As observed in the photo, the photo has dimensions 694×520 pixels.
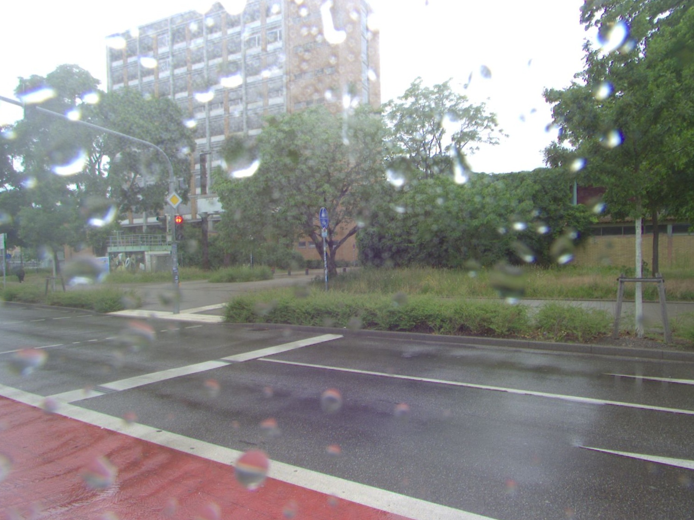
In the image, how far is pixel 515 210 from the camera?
21877 millimetres

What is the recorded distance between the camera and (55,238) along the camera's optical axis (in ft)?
65.3

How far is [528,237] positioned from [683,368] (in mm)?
19816

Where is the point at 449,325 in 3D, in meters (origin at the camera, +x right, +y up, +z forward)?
(2.15, -1.31, 9.49)

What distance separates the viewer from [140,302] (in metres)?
17.4

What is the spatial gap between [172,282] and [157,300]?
11709mm

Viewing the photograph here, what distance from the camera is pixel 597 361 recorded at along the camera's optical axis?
23.7 feet

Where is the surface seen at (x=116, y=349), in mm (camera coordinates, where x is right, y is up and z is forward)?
(-4373, -1648, 8596)

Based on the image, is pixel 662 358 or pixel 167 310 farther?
pixel 167 310

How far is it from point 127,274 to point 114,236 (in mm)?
8611

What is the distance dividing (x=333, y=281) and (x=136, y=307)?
321 inches

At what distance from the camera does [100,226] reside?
41227 millimetres

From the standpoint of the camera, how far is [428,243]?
26.4 meters

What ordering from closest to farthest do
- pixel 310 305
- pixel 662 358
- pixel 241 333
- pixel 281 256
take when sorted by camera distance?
pixel 662 358
pixel 241 333
pixel 310 305
pixel 281 256

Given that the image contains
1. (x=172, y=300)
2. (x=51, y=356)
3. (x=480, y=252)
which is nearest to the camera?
(x=51, y=356)

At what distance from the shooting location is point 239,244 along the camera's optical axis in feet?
63.7

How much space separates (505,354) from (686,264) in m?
19.4

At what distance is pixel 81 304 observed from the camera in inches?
708

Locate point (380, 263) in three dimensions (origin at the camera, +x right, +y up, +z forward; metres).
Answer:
(2.21, -0.22, 30.07)

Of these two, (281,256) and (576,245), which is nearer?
(576,245)

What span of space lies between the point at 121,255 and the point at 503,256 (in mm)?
29891

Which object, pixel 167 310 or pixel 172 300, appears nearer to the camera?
pixel 167 310

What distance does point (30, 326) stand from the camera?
12476 mm
